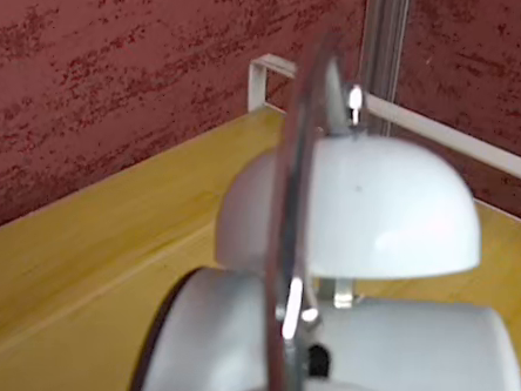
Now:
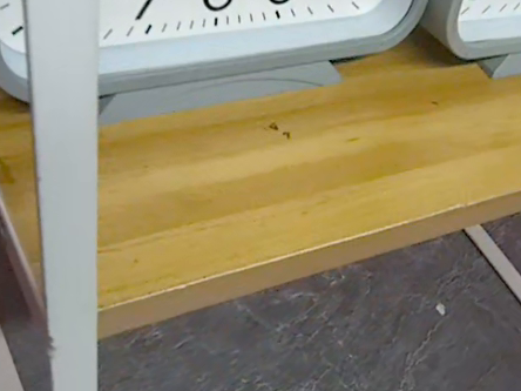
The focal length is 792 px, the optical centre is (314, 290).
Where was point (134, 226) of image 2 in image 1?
out of view
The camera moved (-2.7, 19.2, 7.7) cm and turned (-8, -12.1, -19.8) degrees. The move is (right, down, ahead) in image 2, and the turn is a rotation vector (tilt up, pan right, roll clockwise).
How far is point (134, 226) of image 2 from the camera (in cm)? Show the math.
Match in image 1: out of view, so can't triangulate
Depth ≈ 20.9 cm
